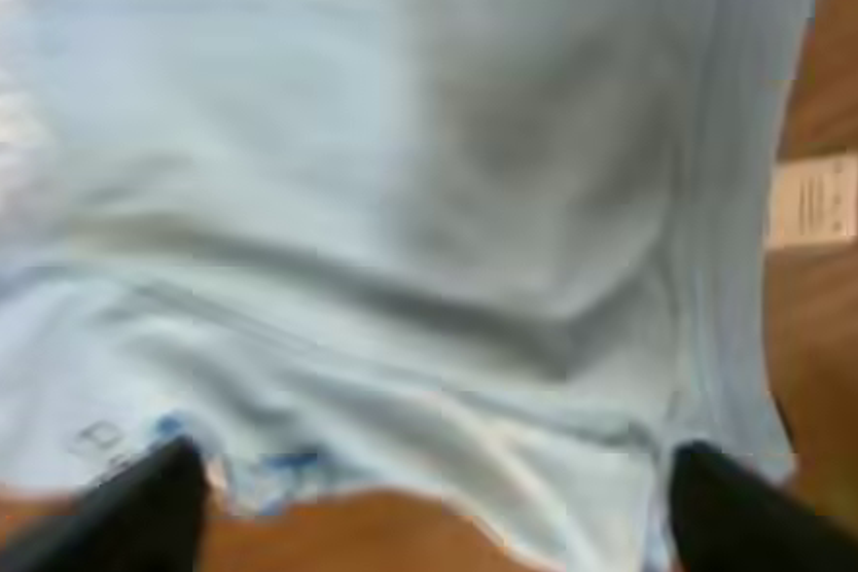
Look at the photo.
Question: How close are the fingertips to the cloth at 296,158, distance-wise?
Answer: 12.4 cm.

Question: To have my jaws aim straight at the small white label at 816,191, which way in my camera view: up or down?
Answer: Up.

Question: Relative to the hand, does the small white label at 816,191 fall on the left or right?
Answer: Right.

Question: Approach-axis distance from fingertips to the small white label at 816,191, please.
Answer: 9.2 cm.

